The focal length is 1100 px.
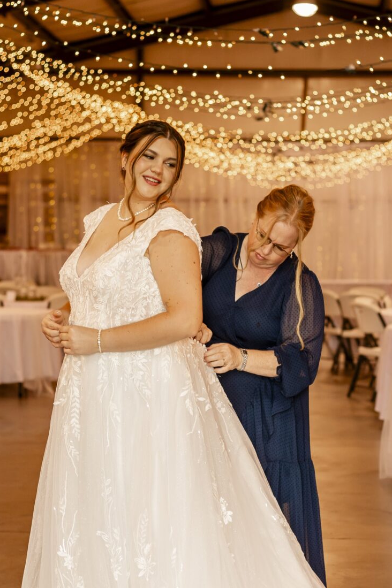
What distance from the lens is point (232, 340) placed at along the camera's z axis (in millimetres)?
3121

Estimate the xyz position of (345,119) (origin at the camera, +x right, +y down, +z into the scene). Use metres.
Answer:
(2.42, -2.83, 17.73)

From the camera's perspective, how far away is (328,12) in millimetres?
17243

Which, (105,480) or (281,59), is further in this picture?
(281,59)

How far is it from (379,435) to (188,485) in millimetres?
4971

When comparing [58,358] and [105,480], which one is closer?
[105,480]

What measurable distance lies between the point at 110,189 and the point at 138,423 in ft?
52.3

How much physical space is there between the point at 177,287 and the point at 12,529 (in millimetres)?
2440

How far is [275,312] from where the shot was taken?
3.08 metres

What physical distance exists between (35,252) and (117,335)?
562 inches

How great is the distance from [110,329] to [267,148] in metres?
14.2

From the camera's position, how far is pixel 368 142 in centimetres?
1743

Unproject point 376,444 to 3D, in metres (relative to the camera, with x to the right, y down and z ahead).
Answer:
(1.16, 0.97, 7.02)

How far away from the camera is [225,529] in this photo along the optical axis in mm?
2709

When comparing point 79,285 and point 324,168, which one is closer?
point 79,285

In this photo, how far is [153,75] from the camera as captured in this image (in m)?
18.2

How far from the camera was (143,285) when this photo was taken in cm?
270

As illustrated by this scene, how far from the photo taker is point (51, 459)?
2.78 meters

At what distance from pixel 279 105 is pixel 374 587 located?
1430 centimetres

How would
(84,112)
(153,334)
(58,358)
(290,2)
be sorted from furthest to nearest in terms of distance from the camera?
(290,2) → (84,112) → (58,358) → (153,334)

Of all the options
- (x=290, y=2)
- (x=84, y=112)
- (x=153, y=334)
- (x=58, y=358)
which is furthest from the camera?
(x=290, y=2)

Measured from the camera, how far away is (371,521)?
495 cm

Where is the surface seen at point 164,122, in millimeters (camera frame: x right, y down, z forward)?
(-76, -415, 2666)
